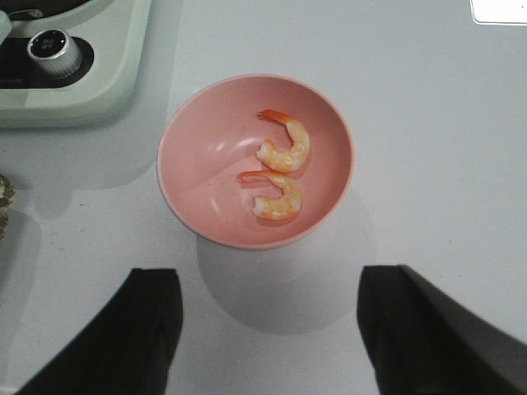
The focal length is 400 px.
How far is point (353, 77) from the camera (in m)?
0.372
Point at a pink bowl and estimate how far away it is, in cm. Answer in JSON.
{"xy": [193, 189], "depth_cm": 30.5}
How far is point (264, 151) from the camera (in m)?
0.324
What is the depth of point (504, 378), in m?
0.066
